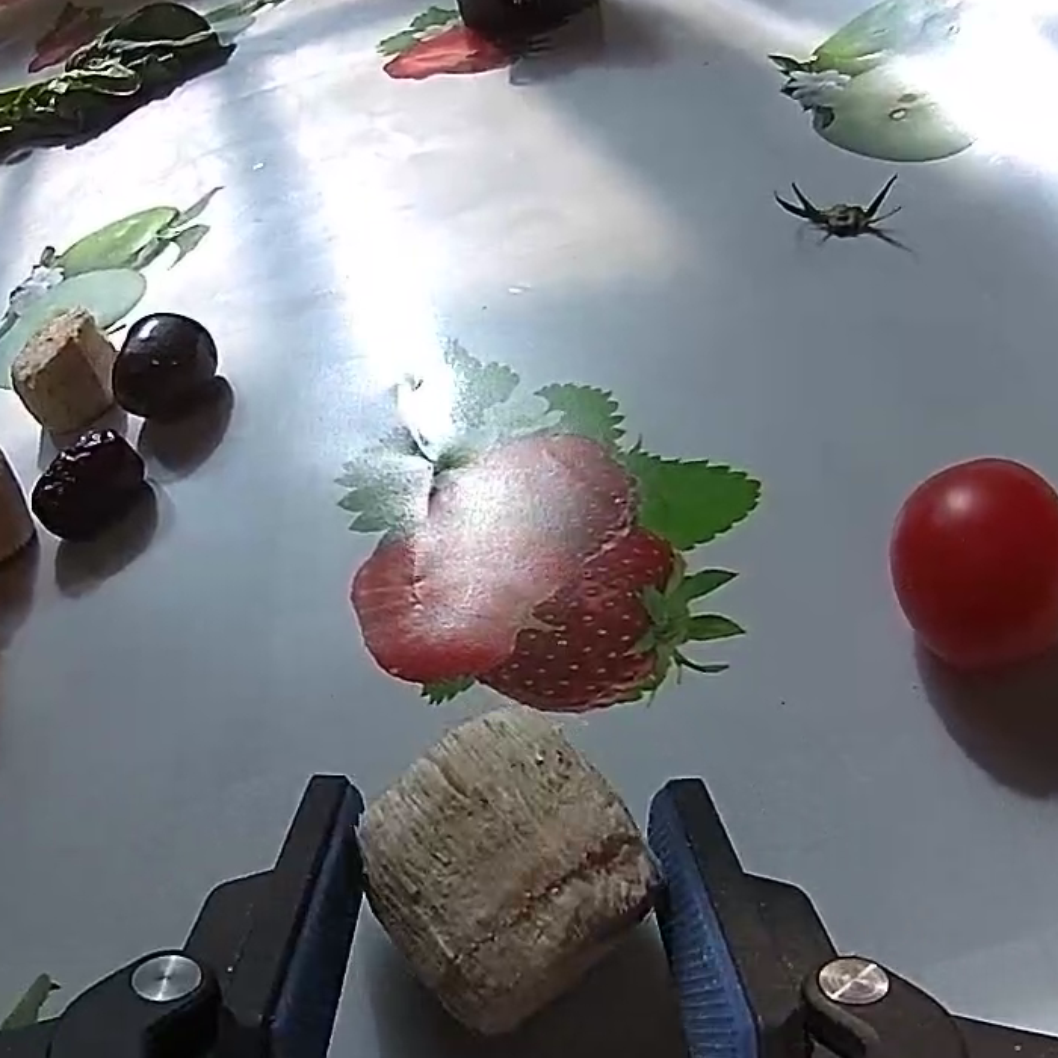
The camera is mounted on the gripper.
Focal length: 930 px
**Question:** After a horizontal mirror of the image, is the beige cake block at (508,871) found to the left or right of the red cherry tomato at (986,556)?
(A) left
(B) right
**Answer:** B

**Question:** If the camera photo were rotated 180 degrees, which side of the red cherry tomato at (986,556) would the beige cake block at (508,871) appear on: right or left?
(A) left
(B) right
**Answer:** B

